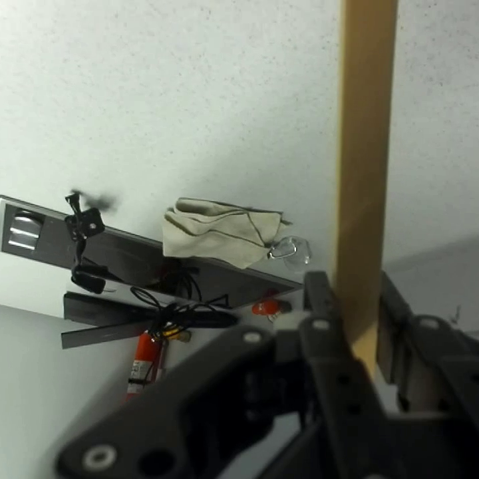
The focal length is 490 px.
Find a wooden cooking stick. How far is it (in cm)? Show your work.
Location: (365, 191)
Edge pixels: (338, 186), (385, 188)
Size in pixels = sqrt((385 - 338)^2 + (188 - 186)^2) = 47 px
Real size: about 1.3 cm
Depth = focal length * real size / size in pixels = 490 * 1.3 / 47 = 13.6 cm
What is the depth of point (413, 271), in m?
0.69
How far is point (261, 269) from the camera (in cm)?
83.5
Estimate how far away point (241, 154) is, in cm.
48.1
